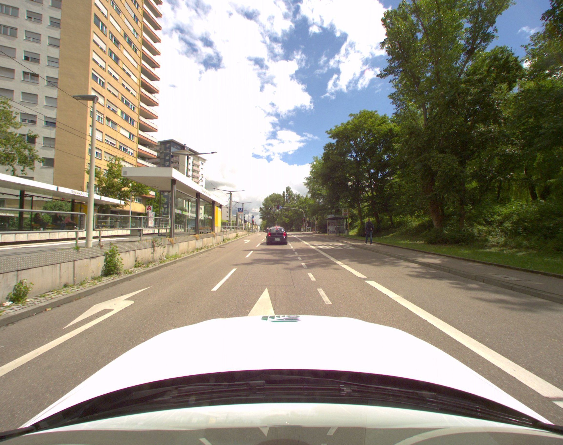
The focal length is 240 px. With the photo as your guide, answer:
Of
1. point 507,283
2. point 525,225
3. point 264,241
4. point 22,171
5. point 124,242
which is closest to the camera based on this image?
point 507,283

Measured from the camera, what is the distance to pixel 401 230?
83.4ft

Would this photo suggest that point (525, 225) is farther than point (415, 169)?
No

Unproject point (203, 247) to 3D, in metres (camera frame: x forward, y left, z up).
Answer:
(14.79, 4.90, -1.58)

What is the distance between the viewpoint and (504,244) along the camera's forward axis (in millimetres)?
13055

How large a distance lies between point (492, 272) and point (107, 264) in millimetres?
11116

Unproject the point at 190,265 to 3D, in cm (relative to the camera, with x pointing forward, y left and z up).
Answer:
(912, 354, -166)

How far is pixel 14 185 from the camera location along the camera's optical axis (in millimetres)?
12845

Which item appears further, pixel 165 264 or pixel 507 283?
pixel 165 264

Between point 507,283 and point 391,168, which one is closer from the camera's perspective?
point 507,283

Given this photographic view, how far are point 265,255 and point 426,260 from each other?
7.05m

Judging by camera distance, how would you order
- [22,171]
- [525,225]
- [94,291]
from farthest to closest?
[22,171]
[525,225]
[94,291]

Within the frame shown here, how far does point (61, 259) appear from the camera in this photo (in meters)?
5.24

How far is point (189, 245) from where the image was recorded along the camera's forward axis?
12.9 meters

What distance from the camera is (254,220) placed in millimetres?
54847

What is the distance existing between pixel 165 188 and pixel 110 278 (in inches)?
312

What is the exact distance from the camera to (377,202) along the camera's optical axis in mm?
28969

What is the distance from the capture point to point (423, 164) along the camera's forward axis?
46.6 feet

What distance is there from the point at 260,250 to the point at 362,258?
6325 millimetres

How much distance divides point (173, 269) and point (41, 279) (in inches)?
151

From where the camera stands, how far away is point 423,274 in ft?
24.1

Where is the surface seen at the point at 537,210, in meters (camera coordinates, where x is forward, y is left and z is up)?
(14.69, -15.57, 0.73)

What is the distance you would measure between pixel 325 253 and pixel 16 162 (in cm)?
3343
